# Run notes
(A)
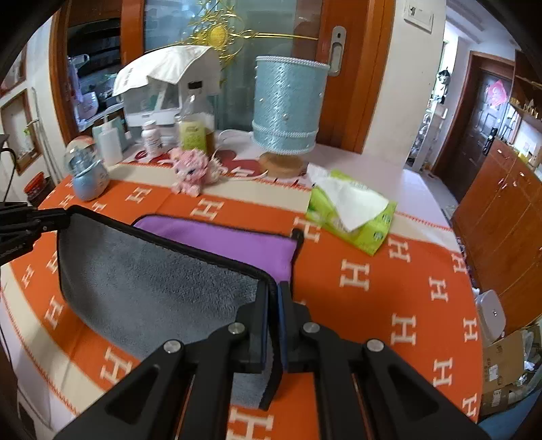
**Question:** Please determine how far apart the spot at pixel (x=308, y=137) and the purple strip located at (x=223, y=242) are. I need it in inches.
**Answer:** 9.7

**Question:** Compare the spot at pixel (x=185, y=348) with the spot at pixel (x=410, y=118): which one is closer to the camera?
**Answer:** spot at pixel (x=185, y=348)

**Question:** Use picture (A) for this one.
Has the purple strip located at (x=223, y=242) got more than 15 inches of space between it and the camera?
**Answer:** No.

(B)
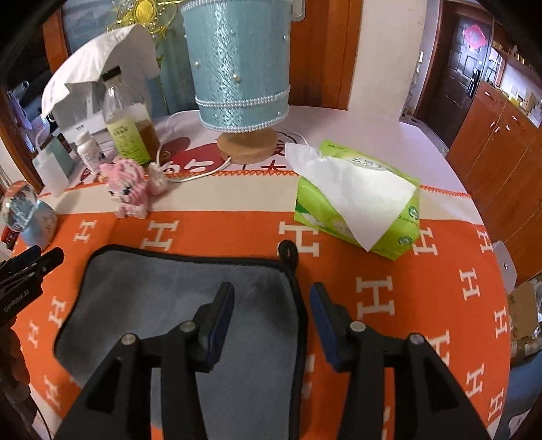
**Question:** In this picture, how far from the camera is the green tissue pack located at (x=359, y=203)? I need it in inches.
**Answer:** 6.8

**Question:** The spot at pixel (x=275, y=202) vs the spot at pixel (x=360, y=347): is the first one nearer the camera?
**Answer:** No.

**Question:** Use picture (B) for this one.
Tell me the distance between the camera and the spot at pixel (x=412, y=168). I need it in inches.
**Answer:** 12.1

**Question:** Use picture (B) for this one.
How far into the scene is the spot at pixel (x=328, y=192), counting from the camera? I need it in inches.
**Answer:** 6.7

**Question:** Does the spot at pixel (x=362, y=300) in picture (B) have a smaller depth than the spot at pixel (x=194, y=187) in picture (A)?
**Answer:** Yes.

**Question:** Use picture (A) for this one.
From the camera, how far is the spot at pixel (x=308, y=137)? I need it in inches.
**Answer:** 14.0

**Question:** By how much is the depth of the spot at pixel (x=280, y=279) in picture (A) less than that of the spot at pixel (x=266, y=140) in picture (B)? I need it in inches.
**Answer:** 1.8

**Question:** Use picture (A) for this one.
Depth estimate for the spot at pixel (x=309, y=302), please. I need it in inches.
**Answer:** 9.9

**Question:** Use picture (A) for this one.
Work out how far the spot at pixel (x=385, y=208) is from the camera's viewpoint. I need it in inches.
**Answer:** 11.0

